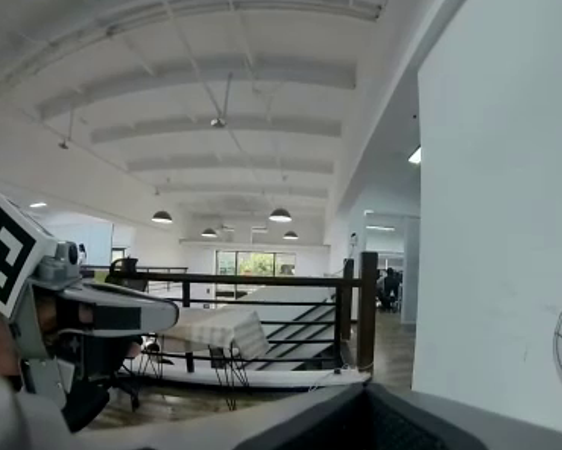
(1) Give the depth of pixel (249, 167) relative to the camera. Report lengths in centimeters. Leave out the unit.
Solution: 570.6
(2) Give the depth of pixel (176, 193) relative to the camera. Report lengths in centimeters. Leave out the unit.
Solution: 659.7
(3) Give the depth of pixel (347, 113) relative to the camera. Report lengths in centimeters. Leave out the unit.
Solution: 363.4
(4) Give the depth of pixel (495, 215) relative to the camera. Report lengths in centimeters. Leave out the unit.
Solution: 39.8
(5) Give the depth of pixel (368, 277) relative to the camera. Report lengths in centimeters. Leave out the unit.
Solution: 195.5
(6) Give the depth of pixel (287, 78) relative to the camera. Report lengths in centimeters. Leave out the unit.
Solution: 305.8
